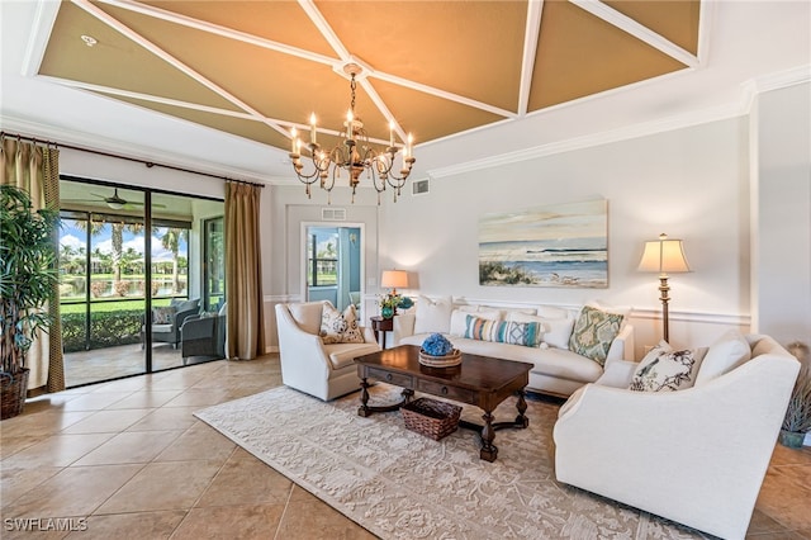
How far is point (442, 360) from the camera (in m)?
2.896
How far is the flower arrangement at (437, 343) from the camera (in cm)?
292.3
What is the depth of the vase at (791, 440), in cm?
268.8
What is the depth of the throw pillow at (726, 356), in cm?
179.9
